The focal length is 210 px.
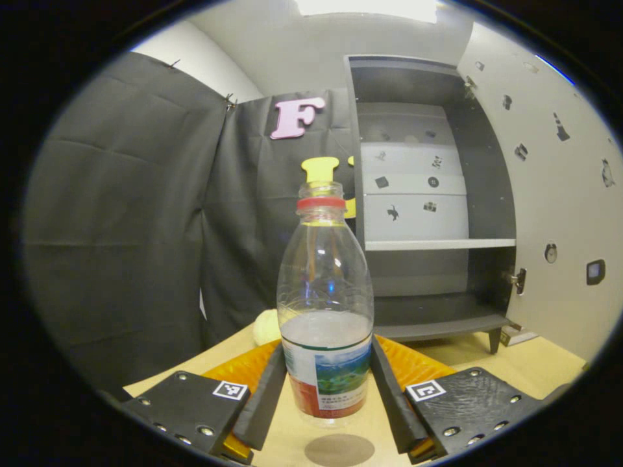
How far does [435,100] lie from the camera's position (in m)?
0.561

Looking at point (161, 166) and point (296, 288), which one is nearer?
point (296, 288)

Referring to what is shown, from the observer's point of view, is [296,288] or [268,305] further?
[268,305]

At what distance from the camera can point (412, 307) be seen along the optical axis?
47.7 cm

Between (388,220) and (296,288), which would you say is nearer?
(296,288)

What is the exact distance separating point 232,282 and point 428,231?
2.868 ft

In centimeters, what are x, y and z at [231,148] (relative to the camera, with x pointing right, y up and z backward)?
(-43.9, 51.9, -97.1)

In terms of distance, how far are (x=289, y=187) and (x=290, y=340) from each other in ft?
2.766

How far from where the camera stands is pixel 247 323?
0.948 metres

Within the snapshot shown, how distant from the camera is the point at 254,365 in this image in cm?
9.5

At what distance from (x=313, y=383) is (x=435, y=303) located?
0.539 m

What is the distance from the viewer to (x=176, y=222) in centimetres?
79.7

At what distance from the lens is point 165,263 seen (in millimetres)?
717

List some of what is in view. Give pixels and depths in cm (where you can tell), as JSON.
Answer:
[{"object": "wooden table", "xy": [531, 370]}, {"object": "red collar", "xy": [321, 202], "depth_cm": 11.2}, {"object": "white cabinet door", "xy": [556, 208]}, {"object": "grey cabinet", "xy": [433, 195], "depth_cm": 58.9}, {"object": "round grey coaster", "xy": [339, 449]}]

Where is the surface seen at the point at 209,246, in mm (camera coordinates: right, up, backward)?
(-503, -69, -935)

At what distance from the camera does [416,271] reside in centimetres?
57.4

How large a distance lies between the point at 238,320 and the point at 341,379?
3.411 ft

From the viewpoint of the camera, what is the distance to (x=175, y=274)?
758mm
